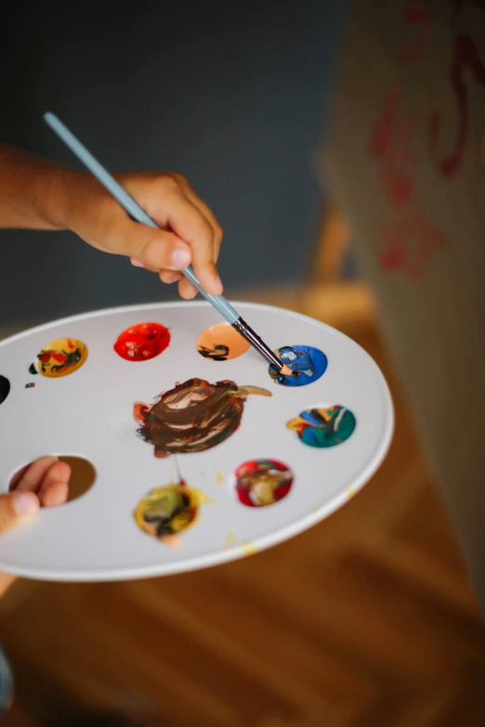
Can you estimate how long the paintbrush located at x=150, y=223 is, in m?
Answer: 0.177 m
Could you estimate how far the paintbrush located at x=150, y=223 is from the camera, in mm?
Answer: 496 mm
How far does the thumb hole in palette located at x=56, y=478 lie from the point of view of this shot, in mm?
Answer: 463 mm
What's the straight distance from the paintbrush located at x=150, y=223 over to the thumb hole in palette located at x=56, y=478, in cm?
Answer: 13.5 cm
